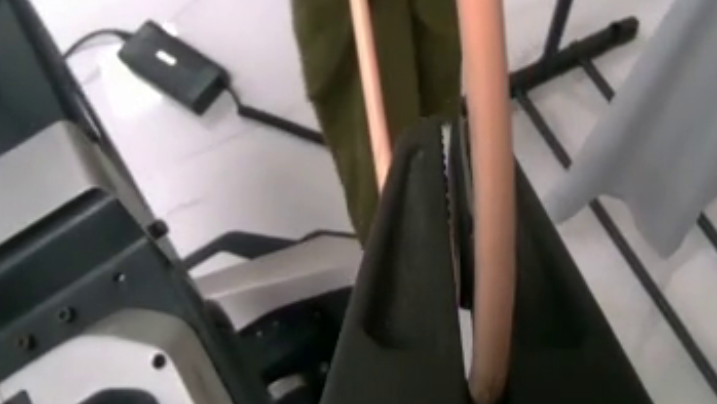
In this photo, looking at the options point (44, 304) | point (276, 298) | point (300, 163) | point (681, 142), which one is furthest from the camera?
point (300, 163)

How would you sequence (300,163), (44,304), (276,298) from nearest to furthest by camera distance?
(44,304) < (276,298) < (300,163)

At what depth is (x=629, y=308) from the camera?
42.03 inches

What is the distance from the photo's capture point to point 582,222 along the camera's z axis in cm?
111.7

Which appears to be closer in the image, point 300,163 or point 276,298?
point 276,298

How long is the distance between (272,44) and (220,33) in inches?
4.19

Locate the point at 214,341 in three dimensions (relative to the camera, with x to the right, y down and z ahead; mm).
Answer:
(-78, 76, 376)

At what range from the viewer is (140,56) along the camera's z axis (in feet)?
4.119

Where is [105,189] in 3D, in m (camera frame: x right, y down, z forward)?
(-0.142, -0.008, 0.381)

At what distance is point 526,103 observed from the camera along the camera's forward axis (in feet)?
3.914

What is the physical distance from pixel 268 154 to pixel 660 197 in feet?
2.306

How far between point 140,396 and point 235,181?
0.867 metres

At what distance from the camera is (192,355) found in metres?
0.360

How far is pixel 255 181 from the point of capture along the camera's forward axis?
1.199 metres

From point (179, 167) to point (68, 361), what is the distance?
891 mm

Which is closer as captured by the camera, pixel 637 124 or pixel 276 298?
pixel 637 124

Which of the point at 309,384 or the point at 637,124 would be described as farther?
the point at 309,384

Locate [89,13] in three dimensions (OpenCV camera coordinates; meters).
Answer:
(-0.543, -0.385, 1.346)

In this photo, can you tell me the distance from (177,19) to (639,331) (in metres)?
1.032

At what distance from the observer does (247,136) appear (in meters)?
1.228

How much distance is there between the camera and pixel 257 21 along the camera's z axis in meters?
1.308

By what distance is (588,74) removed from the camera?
120.6 centimetres

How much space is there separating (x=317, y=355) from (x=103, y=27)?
845 mm
